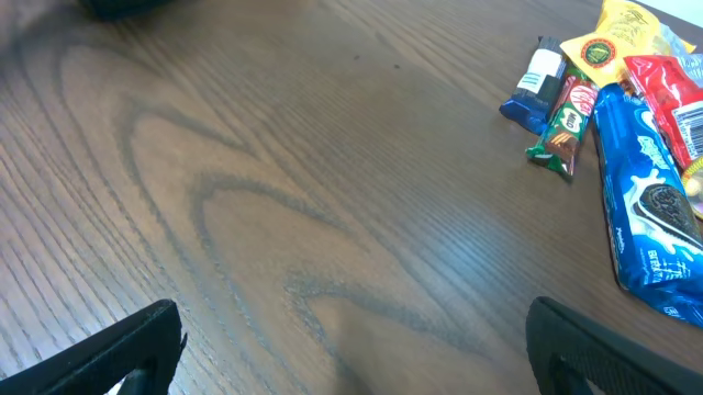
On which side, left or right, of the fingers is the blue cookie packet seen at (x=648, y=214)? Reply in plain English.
To bring the tool in line with the blue cookie packet seen at (x=648, y=214), nudge it right.
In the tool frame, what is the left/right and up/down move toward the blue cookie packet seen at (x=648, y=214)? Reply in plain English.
The in-plane displacement from the gripper axis to the blue cookie packet seen at (x=648, y=214) amounts to 0.180 m to the right and 0.027 m down.
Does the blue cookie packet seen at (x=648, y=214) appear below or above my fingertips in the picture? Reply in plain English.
The blue cookie packet seen at (x=648, y=214) appears above the fingertips in the picture.
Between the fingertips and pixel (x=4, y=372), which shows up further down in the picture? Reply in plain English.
In the picture, pixel (x=4, y=372) appears further down.
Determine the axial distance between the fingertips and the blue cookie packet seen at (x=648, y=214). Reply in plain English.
The along-axis distance from the fingertips to the blue cookie packet seen at (x=648, y=214) works out to 0.118 m.
